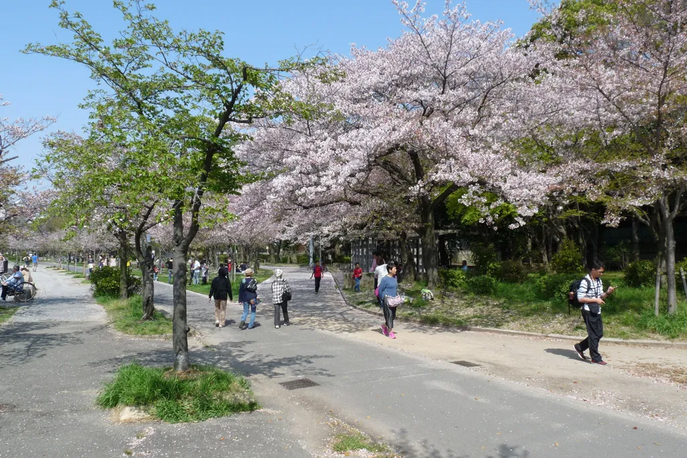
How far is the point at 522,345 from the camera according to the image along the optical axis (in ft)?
35.3

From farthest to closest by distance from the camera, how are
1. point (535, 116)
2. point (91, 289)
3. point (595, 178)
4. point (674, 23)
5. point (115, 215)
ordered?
point (91, 289) → point (535, 116) → point (595, 178) → point (674, 23) → point (115, 215)

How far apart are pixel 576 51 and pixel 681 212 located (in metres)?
10.5

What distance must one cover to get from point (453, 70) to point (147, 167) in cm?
1148

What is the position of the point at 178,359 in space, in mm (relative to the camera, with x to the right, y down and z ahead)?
(-2072, 1639, 6676)

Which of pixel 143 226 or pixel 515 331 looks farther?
pixel 143 226

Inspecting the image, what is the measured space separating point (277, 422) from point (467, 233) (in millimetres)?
30677

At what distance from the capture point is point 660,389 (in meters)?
7.27

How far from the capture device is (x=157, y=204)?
6.93 m

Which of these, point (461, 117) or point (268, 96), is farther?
point (461, 117)

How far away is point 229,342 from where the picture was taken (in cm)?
1128

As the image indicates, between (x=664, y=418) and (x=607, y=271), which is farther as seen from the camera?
(x=607, y=271)

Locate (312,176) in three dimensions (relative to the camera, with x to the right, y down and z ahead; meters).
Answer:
(-0.84, -1.43, 14.41)

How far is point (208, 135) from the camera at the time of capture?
712cm

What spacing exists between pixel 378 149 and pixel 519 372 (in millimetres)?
7528

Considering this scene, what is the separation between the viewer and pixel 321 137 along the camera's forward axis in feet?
47.8

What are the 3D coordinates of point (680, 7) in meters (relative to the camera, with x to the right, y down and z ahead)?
(7.04, -4.64, 11.13)

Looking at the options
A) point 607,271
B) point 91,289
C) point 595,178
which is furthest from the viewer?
point 607,271

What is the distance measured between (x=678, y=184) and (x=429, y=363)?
729cm

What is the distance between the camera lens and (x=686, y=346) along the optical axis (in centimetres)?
988

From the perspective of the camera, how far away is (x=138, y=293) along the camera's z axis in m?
20.1

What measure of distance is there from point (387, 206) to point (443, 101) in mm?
5494

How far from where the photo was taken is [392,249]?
36.2 m
